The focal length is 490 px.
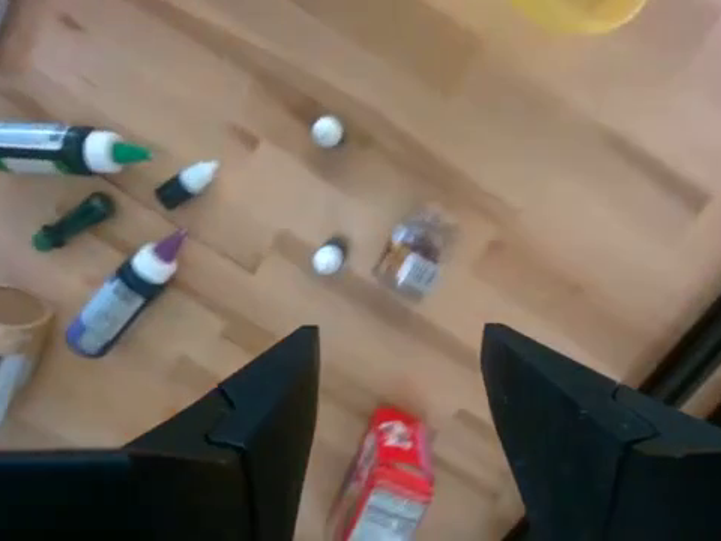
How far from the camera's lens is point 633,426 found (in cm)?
6.3

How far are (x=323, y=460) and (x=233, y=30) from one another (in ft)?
1.064

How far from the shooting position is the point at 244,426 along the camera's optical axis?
6.3cm

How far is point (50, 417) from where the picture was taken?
0.412m

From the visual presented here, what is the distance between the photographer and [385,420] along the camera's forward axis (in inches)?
13.99

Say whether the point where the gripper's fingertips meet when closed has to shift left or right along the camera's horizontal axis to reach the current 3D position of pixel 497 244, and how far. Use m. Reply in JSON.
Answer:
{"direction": "right", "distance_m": 0.083}

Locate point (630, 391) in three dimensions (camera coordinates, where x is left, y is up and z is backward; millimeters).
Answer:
(-41, -18, -73)

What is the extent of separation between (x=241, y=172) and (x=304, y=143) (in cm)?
5.0

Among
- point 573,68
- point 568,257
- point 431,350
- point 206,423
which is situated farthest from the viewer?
point 431,350

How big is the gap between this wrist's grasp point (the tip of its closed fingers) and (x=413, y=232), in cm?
21.5

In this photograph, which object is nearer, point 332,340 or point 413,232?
point 413,232

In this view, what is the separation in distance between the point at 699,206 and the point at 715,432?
0.313 meters

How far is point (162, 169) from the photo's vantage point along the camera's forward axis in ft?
1.147

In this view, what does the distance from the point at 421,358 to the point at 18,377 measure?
30.2 centimetres

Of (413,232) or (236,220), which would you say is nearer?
(413,232)

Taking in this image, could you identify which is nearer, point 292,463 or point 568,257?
point 292,463

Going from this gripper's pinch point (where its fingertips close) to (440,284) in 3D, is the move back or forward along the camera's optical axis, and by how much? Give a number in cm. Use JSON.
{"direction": "forward", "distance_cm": 23.8}

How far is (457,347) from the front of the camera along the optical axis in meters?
0.357

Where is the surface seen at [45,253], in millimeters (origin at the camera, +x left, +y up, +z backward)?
(243, 13, -376)

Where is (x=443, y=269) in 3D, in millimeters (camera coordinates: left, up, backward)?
(-59, 1, -344)

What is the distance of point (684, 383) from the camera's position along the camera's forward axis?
326 mm

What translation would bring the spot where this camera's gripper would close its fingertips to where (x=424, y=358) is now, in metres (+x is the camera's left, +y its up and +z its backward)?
(-0.036, -0.047, -0.252)

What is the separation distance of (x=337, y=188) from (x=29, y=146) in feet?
0.673

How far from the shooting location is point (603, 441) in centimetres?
6.4

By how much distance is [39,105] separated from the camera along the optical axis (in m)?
0.349

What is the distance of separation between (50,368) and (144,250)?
0.153 metres

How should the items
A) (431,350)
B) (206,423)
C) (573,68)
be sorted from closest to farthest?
(206,423) → (573,68) → (431,350)
